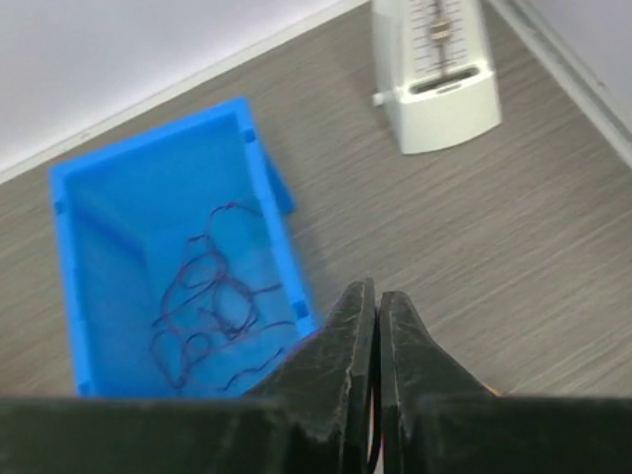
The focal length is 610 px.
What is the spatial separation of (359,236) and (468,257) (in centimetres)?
9.2

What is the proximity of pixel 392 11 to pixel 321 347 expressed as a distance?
0.38 metres

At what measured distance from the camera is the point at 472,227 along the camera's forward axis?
0.48m

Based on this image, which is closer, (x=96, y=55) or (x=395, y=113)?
(x=395, y=113)

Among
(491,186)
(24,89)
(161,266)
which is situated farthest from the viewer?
(24,89)

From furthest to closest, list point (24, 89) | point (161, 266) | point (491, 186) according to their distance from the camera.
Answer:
point (24, 89) > point (161, 266) > point (491, 186)

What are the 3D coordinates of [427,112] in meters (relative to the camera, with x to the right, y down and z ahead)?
(0.091, -0.100, 0.479)

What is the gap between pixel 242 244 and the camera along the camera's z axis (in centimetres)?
52.1

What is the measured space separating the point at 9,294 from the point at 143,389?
197 millimetres

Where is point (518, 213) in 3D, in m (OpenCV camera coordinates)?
(0.166, -0.019, 0.478)

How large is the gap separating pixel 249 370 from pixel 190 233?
0.441 ft

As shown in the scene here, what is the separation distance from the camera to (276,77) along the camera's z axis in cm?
59.2

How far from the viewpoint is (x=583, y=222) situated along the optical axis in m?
0.46

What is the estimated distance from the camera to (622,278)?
0.44 m

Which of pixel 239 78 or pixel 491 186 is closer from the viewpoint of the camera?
pixel 491 186

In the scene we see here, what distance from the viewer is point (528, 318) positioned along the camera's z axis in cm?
44.3

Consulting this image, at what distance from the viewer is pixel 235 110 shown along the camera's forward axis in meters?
0.44

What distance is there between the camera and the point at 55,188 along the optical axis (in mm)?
451

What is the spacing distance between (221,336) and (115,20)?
29.3 centimetres

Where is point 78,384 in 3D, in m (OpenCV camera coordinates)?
(-0.141, 0.089, 0.382)

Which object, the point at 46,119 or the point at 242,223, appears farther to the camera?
the point at 46,119

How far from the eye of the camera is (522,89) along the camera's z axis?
524mm

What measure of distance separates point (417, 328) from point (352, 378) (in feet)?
0.09
